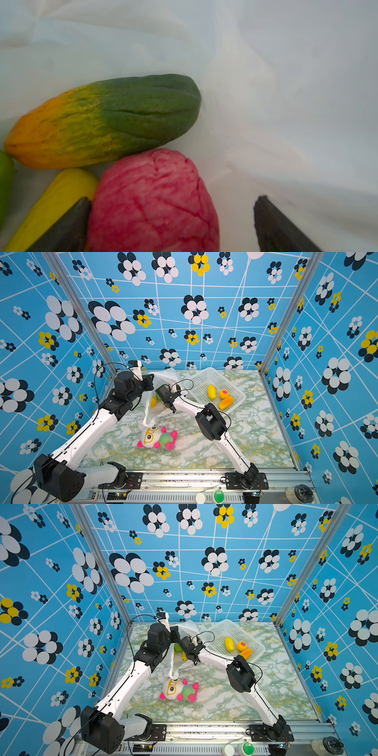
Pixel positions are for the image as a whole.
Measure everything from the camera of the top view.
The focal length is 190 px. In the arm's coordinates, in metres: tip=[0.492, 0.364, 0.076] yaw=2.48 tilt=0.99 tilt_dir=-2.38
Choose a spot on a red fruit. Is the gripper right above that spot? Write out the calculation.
Red fruit: at (150, 221)
Going straight down, the gripper lands at: (169, 206)
Error right in the image ~ -0.011 m
Error up in the image ~ -0.006 m
Image right, in the arm's axes = (cos(yaw), sin(yaw)) = (cos(2.48), sin(2.48)) = (-0.789, 0.614)
Image up, in the arm's axes = (-sin(yaw), cos(yaw)) = (-0.614, -0.789)
Move = error right * image right + error up * image up = -0.011 * (-0.789, 0.614) + (-0.006) * (-0.614, -0.789) = (0.012, -0.002) m
Target = tip + move = (0.492, 0.364) + (0.012, -0.002) = (0.504, 0.362) m
Distance to move = sqrt(0.012**2 + (-0.002)**2) = 0.012 m
Lined up (within 0.02 m)? 0.012 < 0.02, so yes
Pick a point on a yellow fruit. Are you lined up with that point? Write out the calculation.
Yellow fruit: at (61, 192)
Going straight down, the gripper lands at: (169, 206)
Error right in the image ~ -0.056 m
Error up in the image ~ 0.007 m
Image right, in the arm's axes = (cos(yaw), sin(yaw)) = (cos(2.48), sin(2.48)) = (-0.789, 0.614)
Image up, in the arm's axes = (-sin(yaw), cos(yaw)) = (-0.614, -0.789)
Move = error right * image right + error up * image up = -0.056 * (-0.789, 0.614) + 0.007 * (-0.614, -0.789) = (0.040, -0.040) m
Target = tip + move = (0.492, 0.364) + (0.040, -0.040) = (0.532, 0.324) m
Distance to move = sqrt(0.040**2 + (-0.040)**2) = 0.057 m
Lined up (within 0.02 m)? 0.057 >= 0.02, so no
